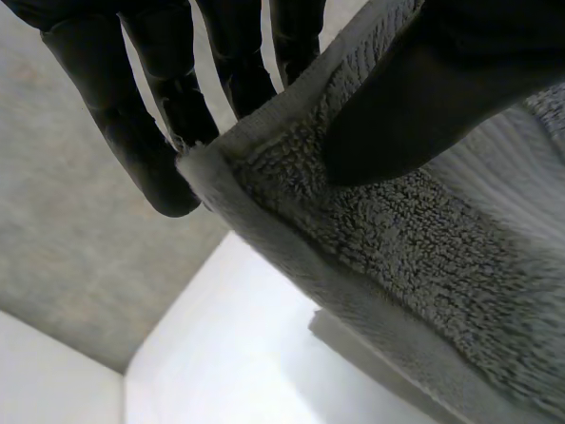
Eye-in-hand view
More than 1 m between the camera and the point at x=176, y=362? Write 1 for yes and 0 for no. 0
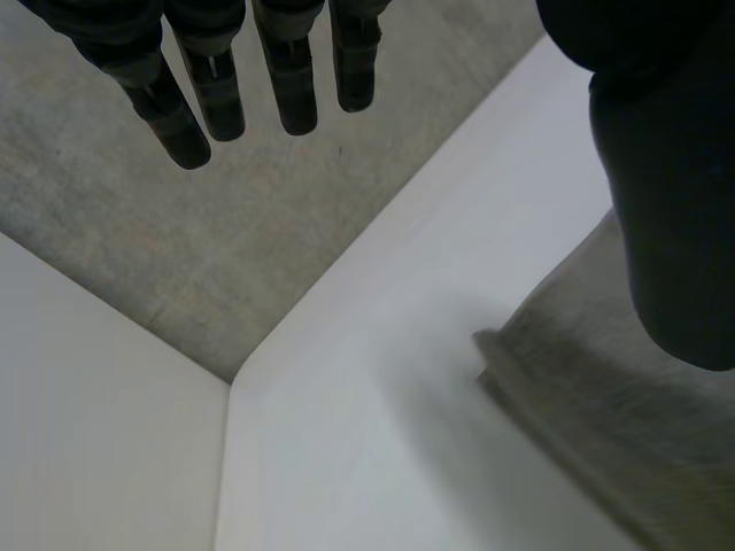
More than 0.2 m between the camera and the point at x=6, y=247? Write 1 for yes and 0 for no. 1
